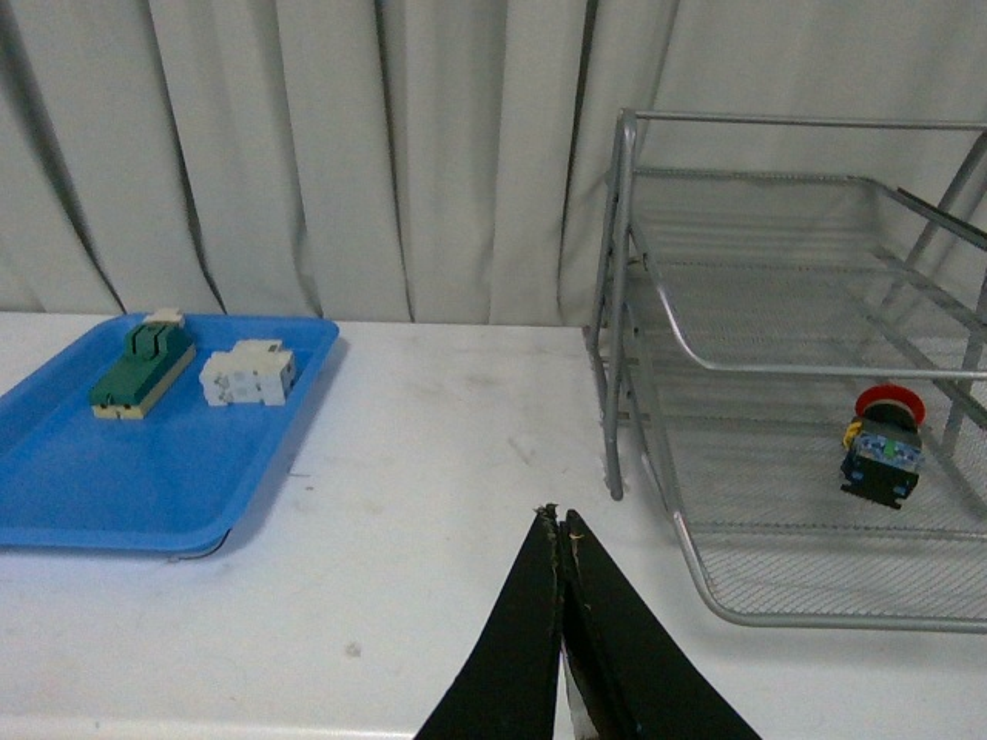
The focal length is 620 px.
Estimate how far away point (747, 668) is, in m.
0.359
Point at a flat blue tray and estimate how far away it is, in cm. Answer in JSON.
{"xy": [156, 463], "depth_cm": 50.9}
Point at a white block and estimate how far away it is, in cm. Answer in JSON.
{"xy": [245, 373], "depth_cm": 56.4}
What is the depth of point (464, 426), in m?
0.559
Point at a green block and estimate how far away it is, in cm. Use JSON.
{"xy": [144, 366], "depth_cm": 58.8}
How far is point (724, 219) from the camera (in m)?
0.629
